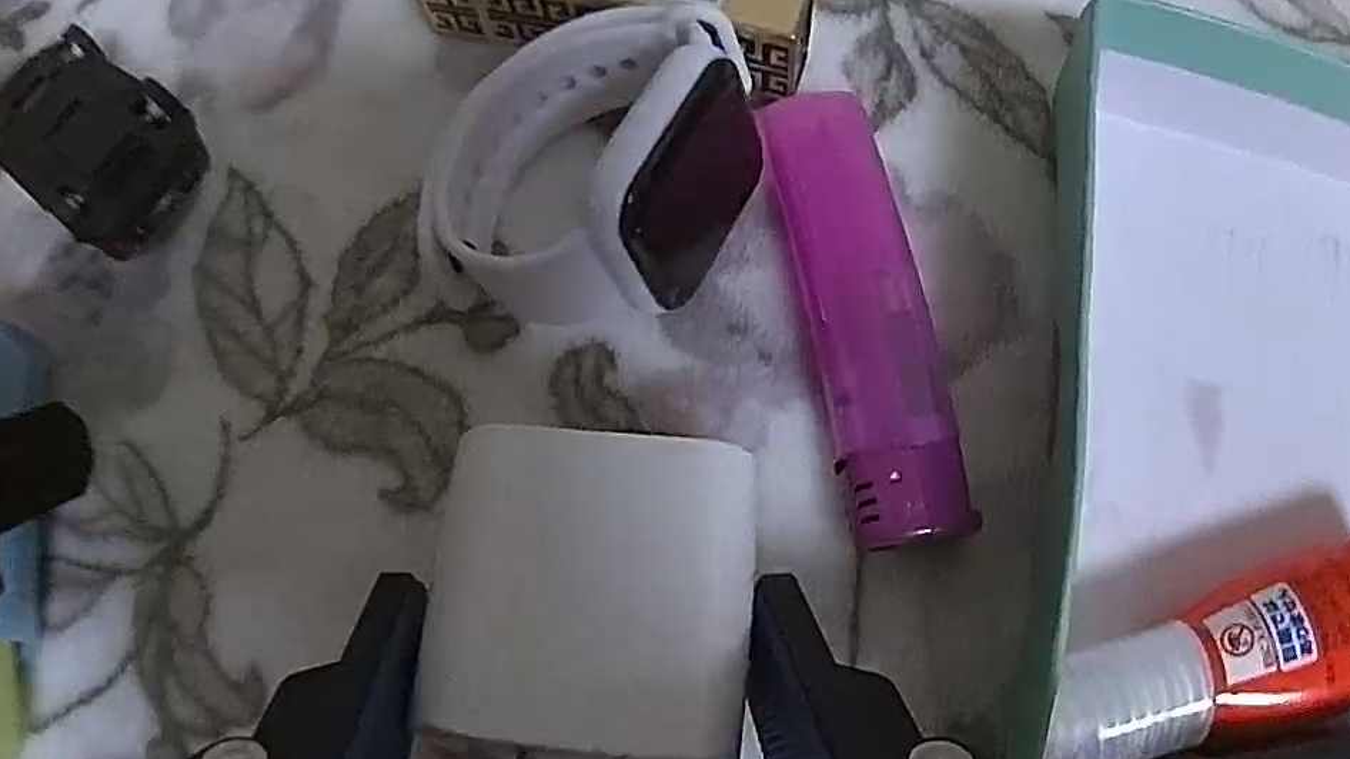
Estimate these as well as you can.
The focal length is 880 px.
Q1. In an unmirrored copy of the camera image, which side of the red glue bottle at pixel (1245, 651) would the white charger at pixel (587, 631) appear on: right or left?
A1. left

Q2. Spin the picture half a turn in its own plane. Which side of the white charger is the red glue bottle at pixel (1245, 651) on then, left or right?
A2. left

